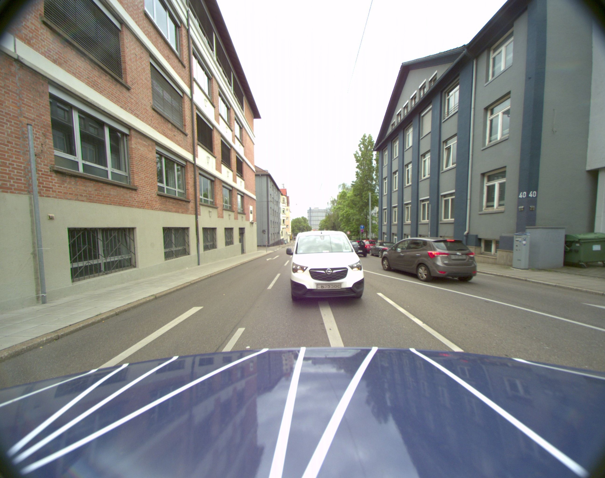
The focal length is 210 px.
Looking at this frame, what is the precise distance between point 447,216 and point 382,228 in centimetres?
1173

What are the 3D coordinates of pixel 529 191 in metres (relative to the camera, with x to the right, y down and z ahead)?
(10.37, -2.29, 9.78)

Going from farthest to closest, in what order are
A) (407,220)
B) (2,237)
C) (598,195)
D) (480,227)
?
(407,220) > (480,227) > (598,195) > (2,237)

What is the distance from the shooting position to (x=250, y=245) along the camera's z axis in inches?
998

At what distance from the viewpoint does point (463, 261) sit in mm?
6220

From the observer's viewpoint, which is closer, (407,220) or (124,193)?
(124,193)

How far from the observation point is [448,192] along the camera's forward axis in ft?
50.3

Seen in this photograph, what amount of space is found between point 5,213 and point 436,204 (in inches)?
819

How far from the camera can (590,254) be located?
8.79 metres

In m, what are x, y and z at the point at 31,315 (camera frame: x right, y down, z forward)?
(-6.17, 1.67, 4.82)

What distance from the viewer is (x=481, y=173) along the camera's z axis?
12.5m

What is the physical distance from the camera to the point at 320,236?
6.61 meters

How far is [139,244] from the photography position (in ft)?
27.3

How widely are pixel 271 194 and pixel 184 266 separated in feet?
107

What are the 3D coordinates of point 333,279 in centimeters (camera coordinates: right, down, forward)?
(66, 83, 461)

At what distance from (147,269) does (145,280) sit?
0.45 m

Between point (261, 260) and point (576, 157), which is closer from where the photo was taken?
point (576, 157)

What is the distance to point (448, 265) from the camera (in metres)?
6.45

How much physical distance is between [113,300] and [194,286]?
2.49 metres

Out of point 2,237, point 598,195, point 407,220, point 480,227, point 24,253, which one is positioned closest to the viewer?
point 2,237

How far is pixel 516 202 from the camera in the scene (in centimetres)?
1048

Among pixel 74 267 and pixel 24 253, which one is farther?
pixel 74 267

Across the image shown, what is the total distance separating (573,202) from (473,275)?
29.9ft
